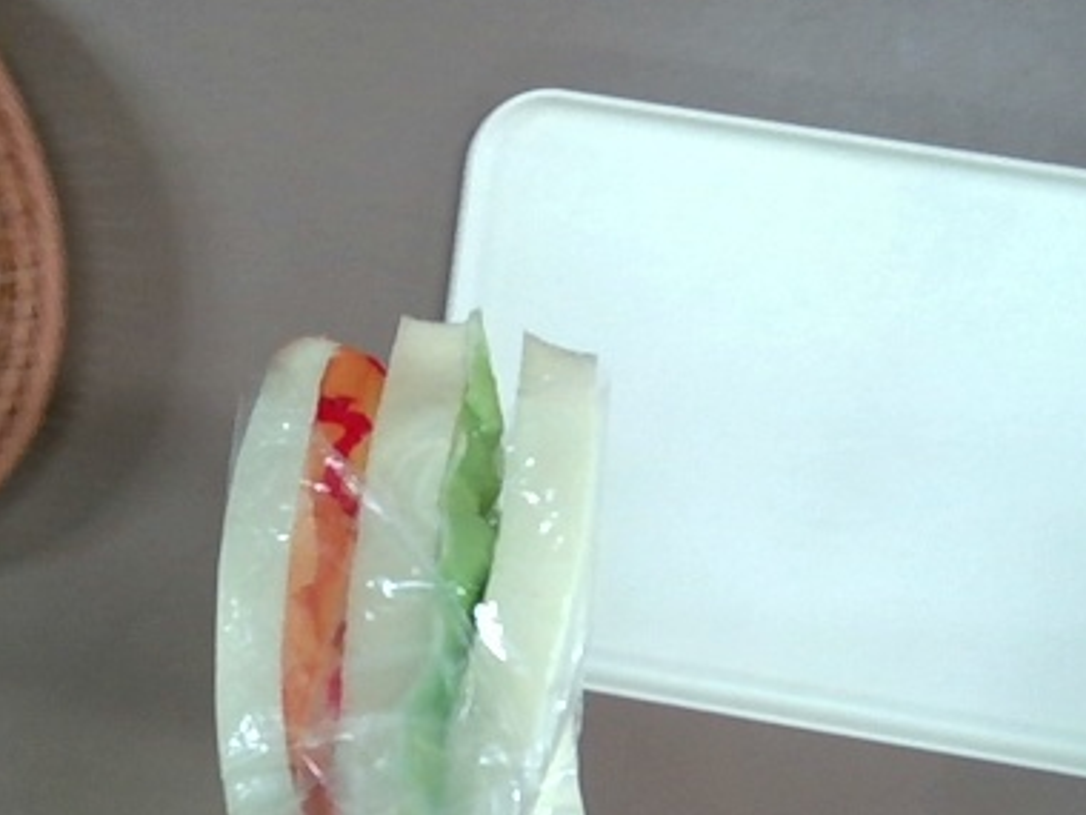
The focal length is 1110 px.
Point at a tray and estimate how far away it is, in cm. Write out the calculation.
Location: (910, 438)
Edge pixels: (846, 733), (934, 148)
Size in pixels = sqrt((934 - 846)**2 + (733 - 148)**2) = 592 px
Actual size ~ 27.1 cm
Depth = focal length * actual size / size in pixels = 1110 * 27.1 / 592 = 50.8 cm
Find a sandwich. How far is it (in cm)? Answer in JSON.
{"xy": [392, 636], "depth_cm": 13.2}
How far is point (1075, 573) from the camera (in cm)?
51.2
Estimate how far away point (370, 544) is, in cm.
13.7
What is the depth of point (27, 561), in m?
0.56
